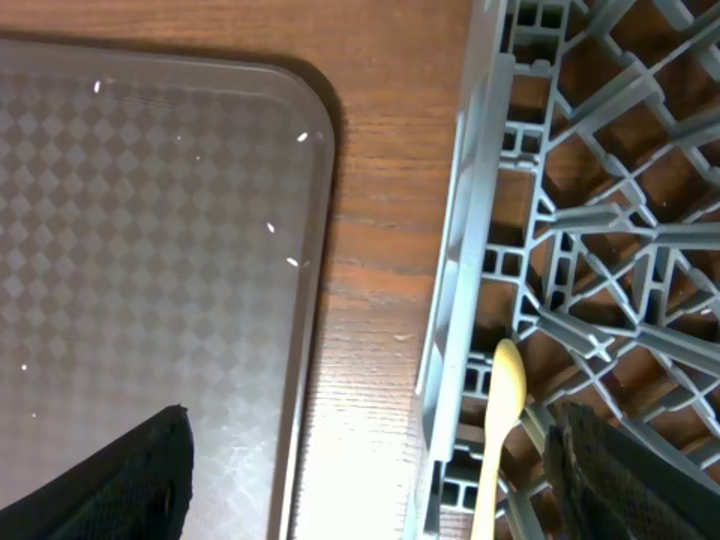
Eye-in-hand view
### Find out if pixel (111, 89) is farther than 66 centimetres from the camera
nope

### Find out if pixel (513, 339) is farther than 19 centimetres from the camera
yep

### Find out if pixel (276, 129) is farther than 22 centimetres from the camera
yep

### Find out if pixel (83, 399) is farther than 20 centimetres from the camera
yep

